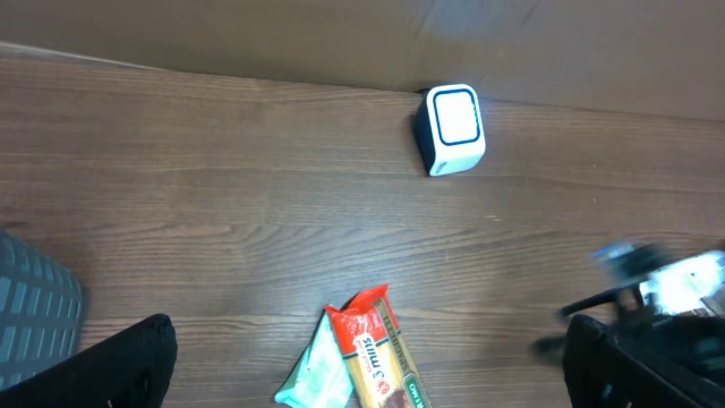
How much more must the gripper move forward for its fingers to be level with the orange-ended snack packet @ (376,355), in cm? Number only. 26.9
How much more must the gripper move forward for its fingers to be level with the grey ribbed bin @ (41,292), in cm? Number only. 19.9
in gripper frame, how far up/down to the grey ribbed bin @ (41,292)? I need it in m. down: 0.152
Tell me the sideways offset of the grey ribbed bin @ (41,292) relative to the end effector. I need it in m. left: 0.304
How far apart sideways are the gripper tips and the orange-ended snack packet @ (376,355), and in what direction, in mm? right: 15
